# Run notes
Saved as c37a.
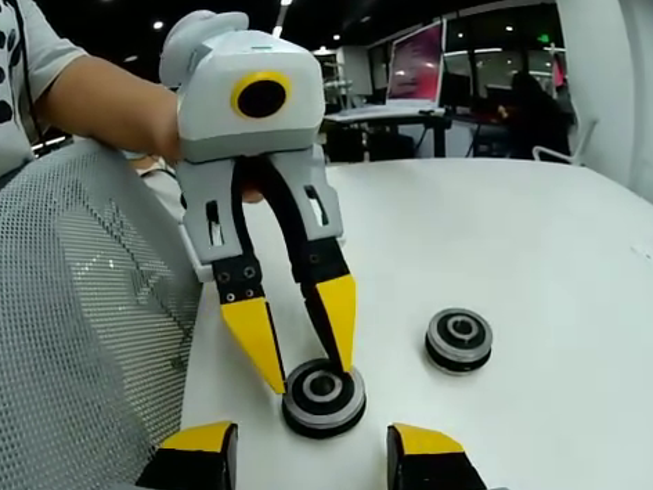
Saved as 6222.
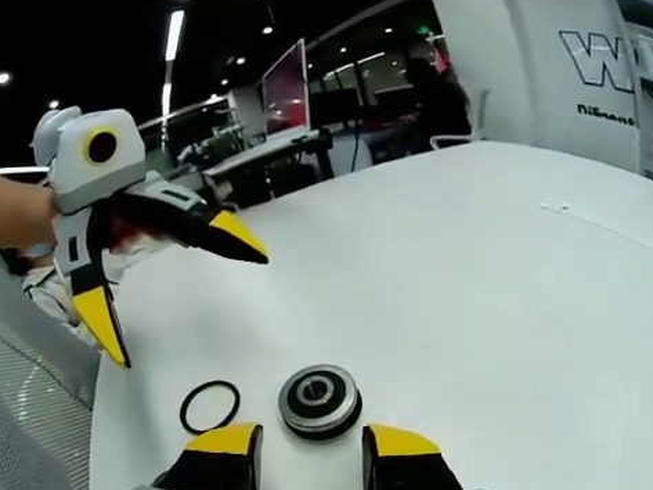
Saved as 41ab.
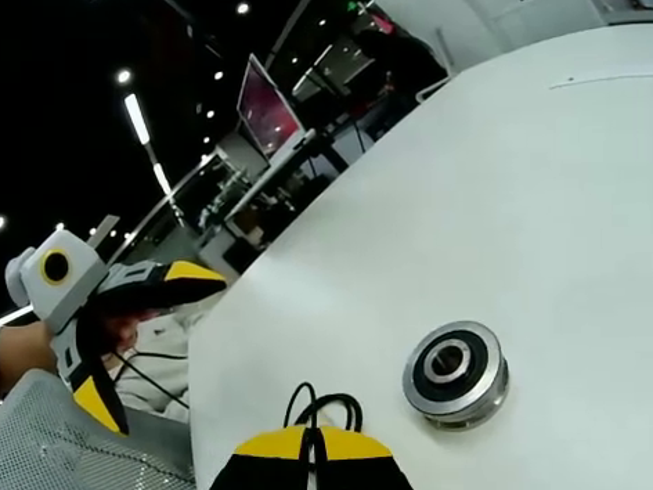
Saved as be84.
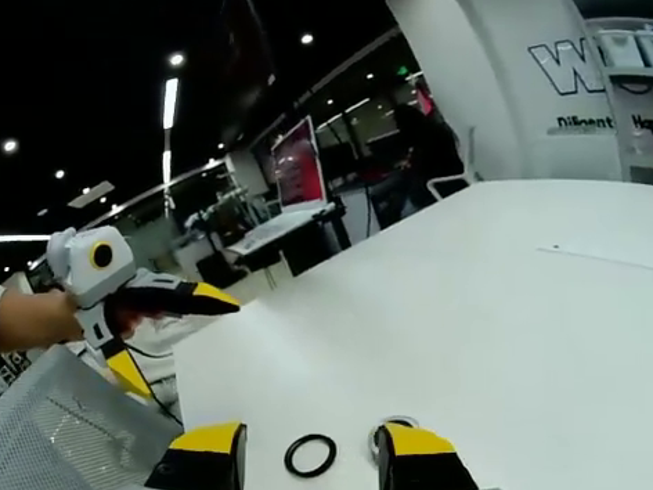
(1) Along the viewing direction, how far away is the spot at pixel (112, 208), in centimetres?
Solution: 397.0 cm.
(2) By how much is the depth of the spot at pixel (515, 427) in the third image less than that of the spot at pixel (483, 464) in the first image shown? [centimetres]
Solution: 2.3 cm.
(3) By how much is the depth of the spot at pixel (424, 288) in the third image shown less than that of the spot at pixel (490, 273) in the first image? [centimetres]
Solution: 6.1 cm.
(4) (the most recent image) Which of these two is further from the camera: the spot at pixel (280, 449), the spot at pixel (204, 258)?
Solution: The spot at pixel (204, 258).
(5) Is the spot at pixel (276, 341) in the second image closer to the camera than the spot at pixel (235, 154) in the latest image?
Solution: Yep.
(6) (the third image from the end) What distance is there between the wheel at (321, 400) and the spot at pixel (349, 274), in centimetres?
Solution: 15.3 cm.
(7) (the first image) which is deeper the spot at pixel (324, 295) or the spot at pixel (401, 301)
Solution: The spot at pixel (401, 301).
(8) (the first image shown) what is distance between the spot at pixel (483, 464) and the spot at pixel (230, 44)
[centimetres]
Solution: 23.2 cm.
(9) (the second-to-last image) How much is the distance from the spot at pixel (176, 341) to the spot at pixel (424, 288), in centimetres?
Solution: 84.7 cm.
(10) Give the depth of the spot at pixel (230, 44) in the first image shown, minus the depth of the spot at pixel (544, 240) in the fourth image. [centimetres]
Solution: -31.1 cm.
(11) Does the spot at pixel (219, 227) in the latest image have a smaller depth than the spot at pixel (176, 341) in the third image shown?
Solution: Nope.
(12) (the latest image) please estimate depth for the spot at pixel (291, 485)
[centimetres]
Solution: 17.4 cm.
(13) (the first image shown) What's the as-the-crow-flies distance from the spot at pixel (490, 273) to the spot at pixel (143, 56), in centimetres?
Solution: 460.9 cm.
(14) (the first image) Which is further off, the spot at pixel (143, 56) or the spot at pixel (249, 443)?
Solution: The spot at pixel (143, 56).
